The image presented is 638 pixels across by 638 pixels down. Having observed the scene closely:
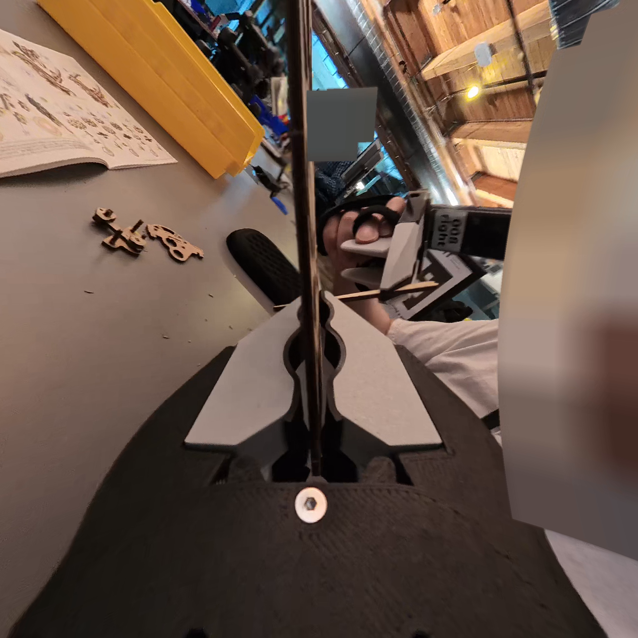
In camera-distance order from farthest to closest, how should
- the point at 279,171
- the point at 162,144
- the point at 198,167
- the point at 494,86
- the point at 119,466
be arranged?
the point at 494,86
the point at 279,171
the point at 198,167
the point at 162,144
the point at 119,466

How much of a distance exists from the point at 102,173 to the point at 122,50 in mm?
267

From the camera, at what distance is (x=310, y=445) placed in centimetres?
9.2

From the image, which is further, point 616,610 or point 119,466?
point 616,610

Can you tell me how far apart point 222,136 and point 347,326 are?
45.4 cm

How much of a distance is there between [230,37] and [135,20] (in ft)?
2.416

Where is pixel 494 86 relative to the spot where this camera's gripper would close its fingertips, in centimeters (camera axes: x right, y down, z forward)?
(248.5, -327.0, 363.5)

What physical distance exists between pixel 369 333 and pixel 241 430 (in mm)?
56

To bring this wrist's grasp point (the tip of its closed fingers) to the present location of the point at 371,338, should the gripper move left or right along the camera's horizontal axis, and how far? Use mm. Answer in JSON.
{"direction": "right", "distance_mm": 20}

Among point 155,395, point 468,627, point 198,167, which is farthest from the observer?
point 198,167

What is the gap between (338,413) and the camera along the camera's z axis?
0.072 meters

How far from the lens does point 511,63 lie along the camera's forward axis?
3.388m

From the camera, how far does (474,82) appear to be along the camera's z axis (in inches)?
162.31

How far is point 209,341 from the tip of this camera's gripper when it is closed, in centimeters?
11.6

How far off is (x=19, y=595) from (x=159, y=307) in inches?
5.97

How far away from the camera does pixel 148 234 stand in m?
0.236

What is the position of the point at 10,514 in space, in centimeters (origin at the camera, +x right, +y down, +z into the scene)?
(-10.7, 6.8, 9.3)

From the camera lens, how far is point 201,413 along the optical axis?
7.2cm

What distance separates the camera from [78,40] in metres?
0.350

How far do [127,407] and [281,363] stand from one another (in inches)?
4.30

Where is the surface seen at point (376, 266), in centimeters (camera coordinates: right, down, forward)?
(5.1, -4.6, 23.8)

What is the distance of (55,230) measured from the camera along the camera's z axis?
0.557ft

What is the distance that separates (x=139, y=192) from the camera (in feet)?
0.871

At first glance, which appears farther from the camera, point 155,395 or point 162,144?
point 162,144

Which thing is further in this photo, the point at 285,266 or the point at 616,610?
the point at 285,266

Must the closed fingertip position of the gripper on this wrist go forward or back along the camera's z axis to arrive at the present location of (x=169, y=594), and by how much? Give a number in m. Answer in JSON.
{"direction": "back", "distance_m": 0.112}

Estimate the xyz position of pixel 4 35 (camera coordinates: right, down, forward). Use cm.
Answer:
(-28.3, -25.5, 24.1)
